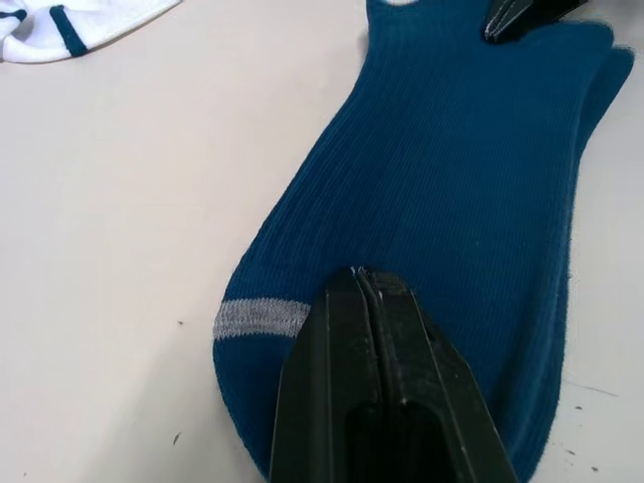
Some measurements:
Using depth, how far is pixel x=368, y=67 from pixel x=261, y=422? Roughly 0.124 meters.
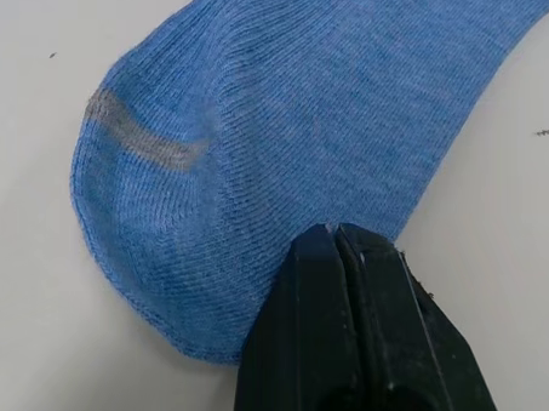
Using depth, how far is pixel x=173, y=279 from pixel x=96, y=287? Roughly 0.018 meters.
